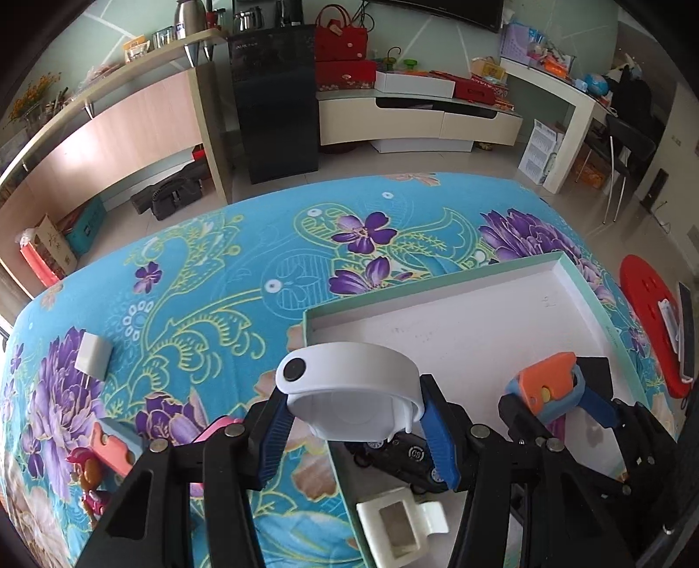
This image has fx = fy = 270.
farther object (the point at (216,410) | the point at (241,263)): The point at (241,263).
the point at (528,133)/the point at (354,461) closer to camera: The point at (354,461).
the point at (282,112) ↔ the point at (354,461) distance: 1.154 m.
